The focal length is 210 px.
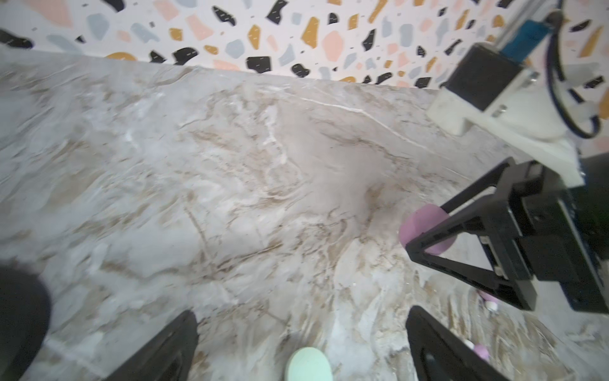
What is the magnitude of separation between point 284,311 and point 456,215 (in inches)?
7.05

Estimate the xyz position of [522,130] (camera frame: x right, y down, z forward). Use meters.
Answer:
(0.130, -0.038, 0.124)

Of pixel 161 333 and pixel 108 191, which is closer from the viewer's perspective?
pixel 161 333

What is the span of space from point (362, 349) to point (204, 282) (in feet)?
0.589

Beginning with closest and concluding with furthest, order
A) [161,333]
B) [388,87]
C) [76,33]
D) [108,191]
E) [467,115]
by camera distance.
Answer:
1. [161,333]
2. [467,115]
3. [108,191]
4. [76,33]
5. [388,87]

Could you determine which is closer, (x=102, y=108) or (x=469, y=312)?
(x=469, y=312)

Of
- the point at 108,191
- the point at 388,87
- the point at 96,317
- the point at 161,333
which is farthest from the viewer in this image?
the point at 388,87

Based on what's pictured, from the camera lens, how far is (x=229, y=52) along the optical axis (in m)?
0.445

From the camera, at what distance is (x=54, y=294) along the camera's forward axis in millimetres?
189

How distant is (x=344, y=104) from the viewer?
1.575 feet

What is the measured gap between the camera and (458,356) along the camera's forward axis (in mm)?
63

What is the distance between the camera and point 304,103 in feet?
1.456

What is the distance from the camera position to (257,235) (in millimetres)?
264

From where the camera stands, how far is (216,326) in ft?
0.673

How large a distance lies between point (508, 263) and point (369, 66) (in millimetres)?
577

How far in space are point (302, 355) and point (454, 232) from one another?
0.157m

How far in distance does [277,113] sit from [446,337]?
0.397 metres

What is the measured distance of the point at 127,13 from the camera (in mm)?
358

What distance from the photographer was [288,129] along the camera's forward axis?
386 millimetres

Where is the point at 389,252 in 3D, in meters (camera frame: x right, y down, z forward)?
(0.125, 0.068, 0.298)

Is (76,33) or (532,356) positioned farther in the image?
(76,33)

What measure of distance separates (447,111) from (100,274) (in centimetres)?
32.7

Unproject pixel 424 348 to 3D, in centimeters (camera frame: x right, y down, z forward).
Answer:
(4.7, 5.2, 8.1)
